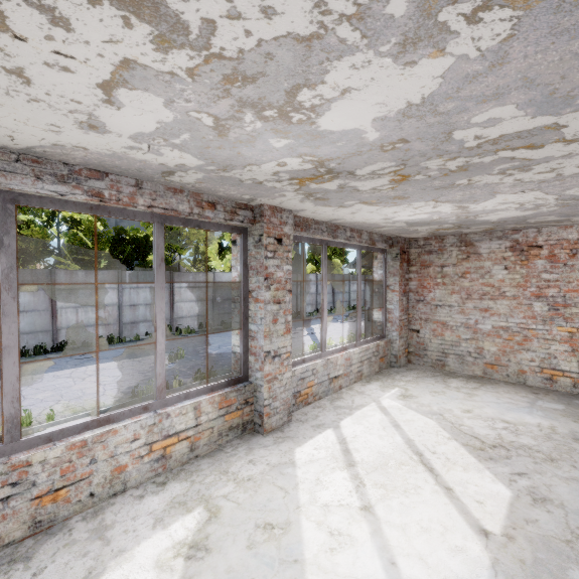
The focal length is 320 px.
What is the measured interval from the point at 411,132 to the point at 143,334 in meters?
18.7

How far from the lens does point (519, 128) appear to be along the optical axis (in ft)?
7.09

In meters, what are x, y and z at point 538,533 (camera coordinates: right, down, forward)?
(2.14, 2.10, 2.79)

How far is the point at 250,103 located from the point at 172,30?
0.60m

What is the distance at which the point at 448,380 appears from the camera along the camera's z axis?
22.8ft

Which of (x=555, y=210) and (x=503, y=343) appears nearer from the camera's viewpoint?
(x=555, y=210)

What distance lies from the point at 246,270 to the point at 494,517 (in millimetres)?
3797

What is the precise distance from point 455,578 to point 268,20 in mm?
3601

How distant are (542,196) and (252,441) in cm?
484

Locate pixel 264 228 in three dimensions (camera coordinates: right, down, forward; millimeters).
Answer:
(-342, -839, 4384)

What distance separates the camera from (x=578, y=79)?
63.8 inches

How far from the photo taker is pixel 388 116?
200cm

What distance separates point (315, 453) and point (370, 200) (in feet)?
10.8

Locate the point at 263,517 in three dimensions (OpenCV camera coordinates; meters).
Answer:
(-0.24, 2.08, 2.97)

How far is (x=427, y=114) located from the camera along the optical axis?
6.49 feet

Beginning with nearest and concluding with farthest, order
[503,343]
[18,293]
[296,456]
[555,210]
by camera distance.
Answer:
[296,456] → [555,210] → [503,343] → [18,293]

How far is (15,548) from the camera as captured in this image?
103 inches

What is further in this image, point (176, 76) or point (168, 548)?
point (168, 548)

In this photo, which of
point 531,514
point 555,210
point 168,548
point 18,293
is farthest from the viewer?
point 18,293

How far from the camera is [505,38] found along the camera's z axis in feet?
4.43

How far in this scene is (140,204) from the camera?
3.34 metres

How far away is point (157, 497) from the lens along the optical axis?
10.6ft

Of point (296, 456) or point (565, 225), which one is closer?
point (296, 456)
